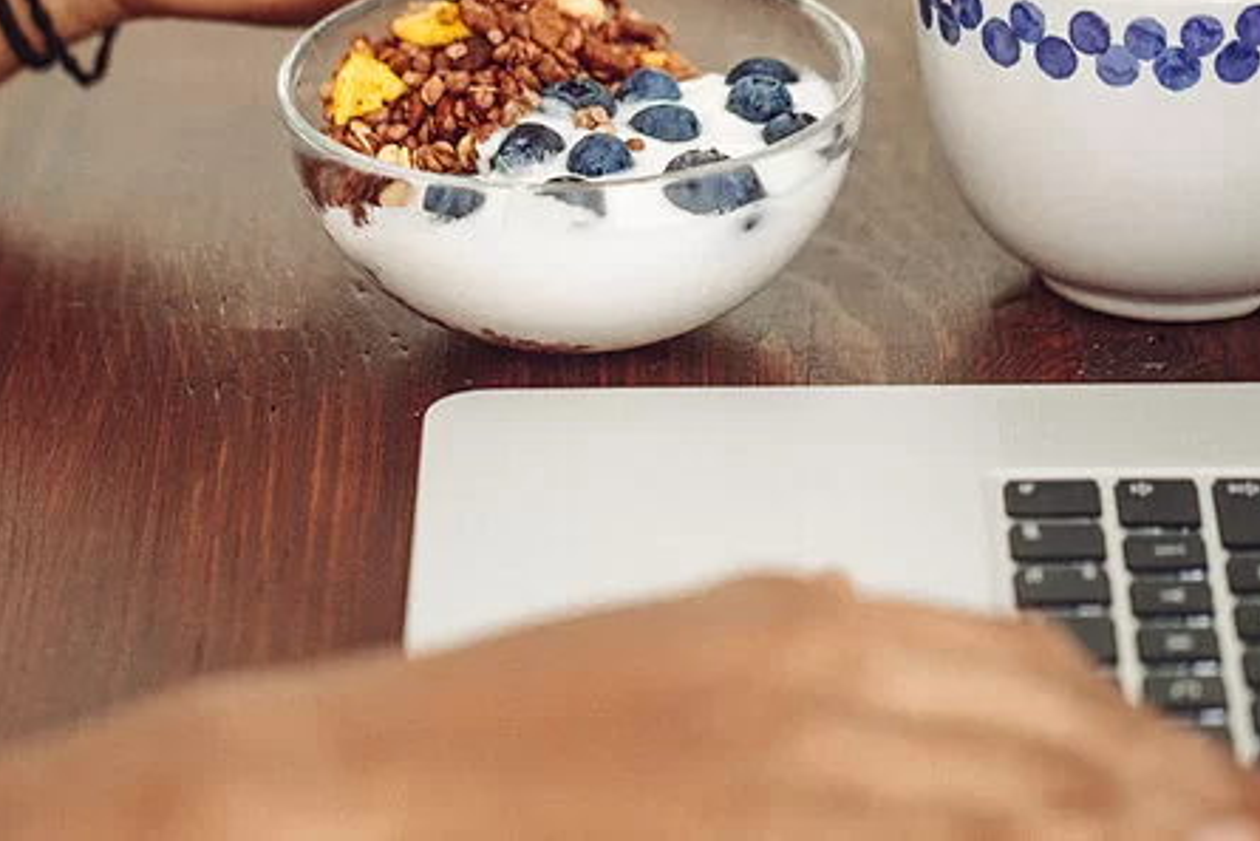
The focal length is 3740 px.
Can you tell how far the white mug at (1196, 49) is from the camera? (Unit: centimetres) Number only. 74.0
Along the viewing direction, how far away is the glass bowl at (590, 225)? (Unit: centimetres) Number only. 74.8
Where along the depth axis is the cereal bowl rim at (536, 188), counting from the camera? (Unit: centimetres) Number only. 74.5
